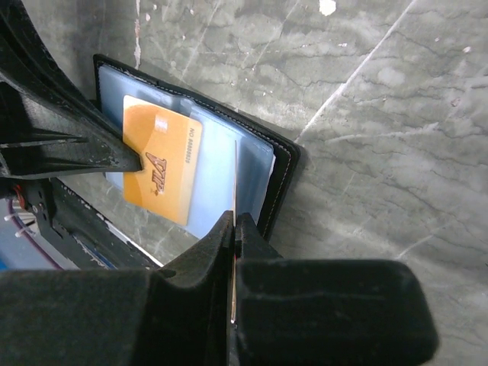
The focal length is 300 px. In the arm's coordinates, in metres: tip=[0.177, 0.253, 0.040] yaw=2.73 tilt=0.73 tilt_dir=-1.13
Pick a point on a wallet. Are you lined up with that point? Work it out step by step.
Wallet: at (268, 158)
Where the gripper would land if lowered straight down: (262, 200)
Offset right in the picture ≈ 0.004 m
Offset up in the picture ≈ 0.026 m
Picture right, in the arm's axes = (cos(yaw), sin(yaw)) = (cos(2.73), sin(2.73)) = (-0.916, 0.400)
Picture up, in the arm's axes = (-sin(yaw), cos(yaw)) = (-0.400, -0.916)
Move = offset right * picture right + offset up * picture up = 0.004 * (-0.916, 0.400) + 0.026 * (-0.400, -0.916) = (-0.014, -0.022) m
Target = tip + move = (0.177, 0.253) + (-0.014, -0.022) = (0.163, 0.231) m
Distance to move = sqrt((-0.014)^2 + (-0.022)^2) = 0.026 m
Lined up (within 0.02 m)? 0.026 >= 0.02, so no
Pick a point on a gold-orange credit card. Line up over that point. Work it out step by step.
Gold-orange credit card: at (165, 136)
Where the gripper would land if lowered straight down: (262, 200)
Offset right in the picture ≈ -0.068 m
Offset up in the picture ≈ 0.026 m
Picture right, in the arm's axes = (cos(yaw), sin(yaw)) = (cos(2.73), sin(2.73)) = (-0.916, 0.400)
Picture up, in the arm's axes = (-sin(yaw), cos(yaw)) = (-0.400, -0.916)
Move = offset right * picture right + offset up * picture up = -0.068 * (-0.916, 0.400) + 0.026 * (-0.400, -0.916) = (0.052, -0.051) m
Target = tip + move = (0.177, 0.253) + (0.052, -0.051) = (0.229, 0.202) m
Distance to move = sqrt(0.052^2 + (-0.051)^2) = 0.073 m
Lined up before the move (within 0.02 m)? 0.073 >= 0.02, so no
